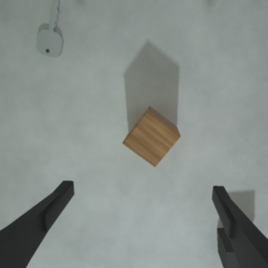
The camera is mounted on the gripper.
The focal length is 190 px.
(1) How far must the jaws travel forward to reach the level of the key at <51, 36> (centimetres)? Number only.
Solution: 8.0
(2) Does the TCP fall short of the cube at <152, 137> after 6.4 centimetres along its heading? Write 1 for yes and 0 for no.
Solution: 0
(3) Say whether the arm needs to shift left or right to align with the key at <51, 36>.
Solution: left
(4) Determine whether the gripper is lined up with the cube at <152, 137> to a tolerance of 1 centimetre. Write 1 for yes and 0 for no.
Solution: 0
